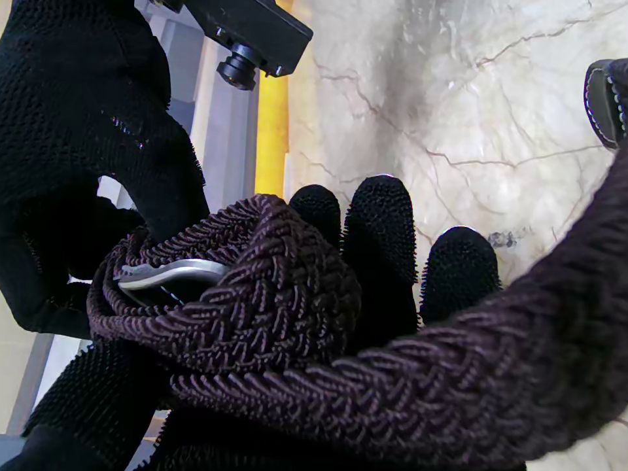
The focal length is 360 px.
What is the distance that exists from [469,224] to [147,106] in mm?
181

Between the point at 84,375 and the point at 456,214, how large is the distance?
0.21 m

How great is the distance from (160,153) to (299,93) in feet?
1.85

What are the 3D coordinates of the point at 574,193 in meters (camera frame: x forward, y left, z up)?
(0.164, -0.111, 0.018)

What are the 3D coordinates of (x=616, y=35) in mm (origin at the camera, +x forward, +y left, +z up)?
(158, -123, 81)

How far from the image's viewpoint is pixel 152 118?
0.384 ft

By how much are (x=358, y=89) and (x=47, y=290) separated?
35.2cm

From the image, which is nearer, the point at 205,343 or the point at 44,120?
the point at 205,343

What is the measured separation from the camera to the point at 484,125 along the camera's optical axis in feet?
0.72

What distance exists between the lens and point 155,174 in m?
0.12

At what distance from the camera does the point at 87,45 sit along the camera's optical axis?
11.3 cm

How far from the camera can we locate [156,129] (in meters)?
0.12

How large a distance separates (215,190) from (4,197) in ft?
1.41

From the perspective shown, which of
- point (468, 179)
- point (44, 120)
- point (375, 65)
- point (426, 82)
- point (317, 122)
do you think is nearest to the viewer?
point (44, 120)

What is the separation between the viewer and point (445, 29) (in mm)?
267

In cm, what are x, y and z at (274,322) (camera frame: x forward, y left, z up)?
(6.1, 0.7, -1.5)

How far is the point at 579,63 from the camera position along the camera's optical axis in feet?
0.56

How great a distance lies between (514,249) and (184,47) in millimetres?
676

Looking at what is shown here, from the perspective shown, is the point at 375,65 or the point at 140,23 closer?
the point at 140,23

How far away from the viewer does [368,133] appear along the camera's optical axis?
1.177 ft

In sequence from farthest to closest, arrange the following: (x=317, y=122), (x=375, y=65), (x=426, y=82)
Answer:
(x=317, y=122)
(x=375, y=65)
(x=426, y=82)

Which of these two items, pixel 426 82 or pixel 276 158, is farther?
pixel 276 158

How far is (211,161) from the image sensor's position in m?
0.56
